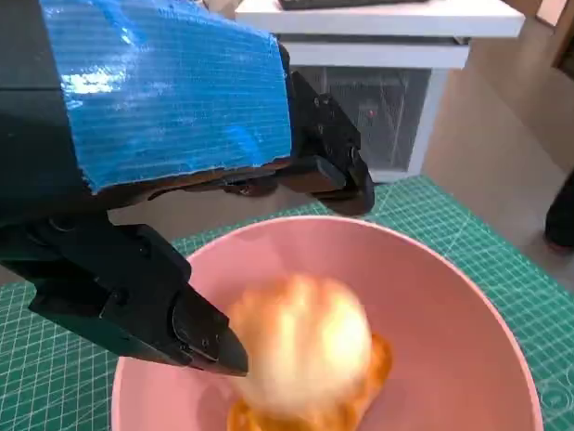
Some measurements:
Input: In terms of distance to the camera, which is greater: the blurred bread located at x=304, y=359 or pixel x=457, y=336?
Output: pixel x=457, y=336
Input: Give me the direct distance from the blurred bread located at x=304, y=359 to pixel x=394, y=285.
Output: 10.8 cm
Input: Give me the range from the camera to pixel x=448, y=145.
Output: 186.5 cm
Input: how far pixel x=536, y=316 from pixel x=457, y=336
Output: 12.8 cm
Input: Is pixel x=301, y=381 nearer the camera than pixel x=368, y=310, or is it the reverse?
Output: pixel x=301, y=381
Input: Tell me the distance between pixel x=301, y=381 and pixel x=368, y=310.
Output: 10.8 cm
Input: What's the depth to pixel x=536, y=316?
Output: 30.1 cm
